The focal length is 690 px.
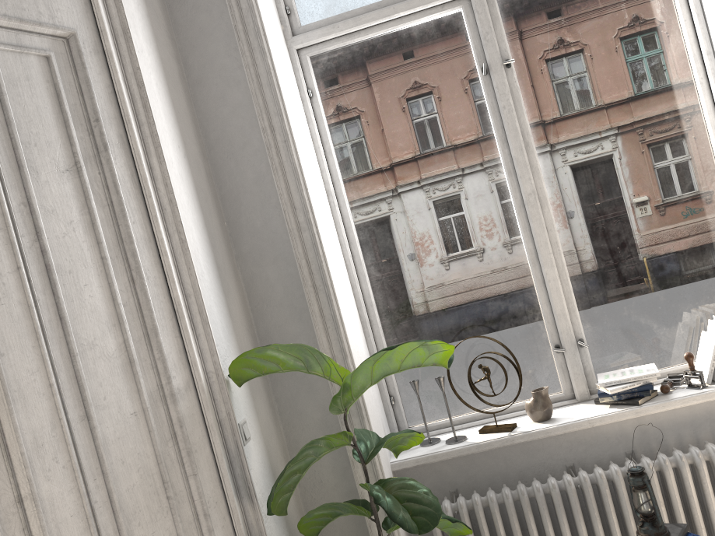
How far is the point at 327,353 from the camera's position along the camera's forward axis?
274 centimetres

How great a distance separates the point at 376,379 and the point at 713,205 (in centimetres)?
180

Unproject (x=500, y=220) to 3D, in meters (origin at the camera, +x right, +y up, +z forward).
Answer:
(0.65, 0.22, 3.17)

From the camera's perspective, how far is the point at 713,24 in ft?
9.60

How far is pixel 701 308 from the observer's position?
3.08 metres

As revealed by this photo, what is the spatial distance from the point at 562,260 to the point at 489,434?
845mm

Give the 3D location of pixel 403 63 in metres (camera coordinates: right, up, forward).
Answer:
(0.21, 0.94, 3.19)

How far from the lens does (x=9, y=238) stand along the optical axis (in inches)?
66.4

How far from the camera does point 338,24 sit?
125 inches

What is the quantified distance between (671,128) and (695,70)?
0.86 feet

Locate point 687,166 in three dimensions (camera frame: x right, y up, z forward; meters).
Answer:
(1.45, 0.45, 3.06)

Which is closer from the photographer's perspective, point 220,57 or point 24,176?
point 24,176

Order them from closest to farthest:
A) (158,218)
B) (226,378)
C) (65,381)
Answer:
(65,381), (158,218), (226,378)

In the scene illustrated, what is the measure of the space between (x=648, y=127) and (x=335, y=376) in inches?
72.8

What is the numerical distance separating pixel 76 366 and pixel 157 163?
71 cm

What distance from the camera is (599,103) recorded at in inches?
122

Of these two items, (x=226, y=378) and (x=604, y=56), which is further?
(x=604, y=56)

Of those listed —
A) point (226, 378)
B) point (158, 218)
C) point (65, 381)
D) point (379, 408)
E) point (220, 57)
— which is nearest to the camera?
point (65, 381)

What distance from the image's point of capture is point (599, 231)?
3116 mm

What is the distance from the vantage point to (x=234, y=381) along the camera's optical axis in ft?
7.37

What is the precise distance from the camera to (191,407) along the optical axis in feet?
6.76

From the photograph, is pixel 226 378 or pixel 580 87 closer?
pixel 226 378

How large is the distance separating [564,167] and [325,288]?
1244 mm
